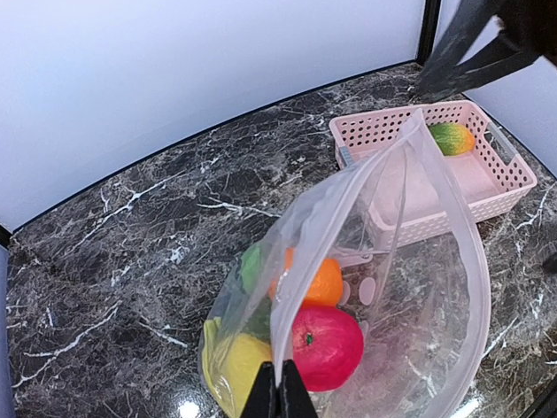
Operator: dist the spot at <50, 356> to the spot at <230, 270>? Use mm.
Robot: Somewhere around 342mm.
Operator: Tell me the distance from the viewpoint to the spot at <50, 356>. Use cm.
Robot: Roughly 35.4cm from the viewpoint.
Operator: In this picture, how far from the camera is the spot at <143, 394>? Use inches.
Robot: Its depth is about 12.8in.
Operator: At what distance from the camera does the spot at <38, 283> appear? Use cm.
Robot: Around 43.1cm.
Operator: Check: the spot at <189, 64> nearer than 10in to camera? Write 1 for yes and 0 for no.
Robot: 0
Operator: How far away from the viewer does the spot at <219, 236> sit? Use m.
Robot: It's 0.454m away.
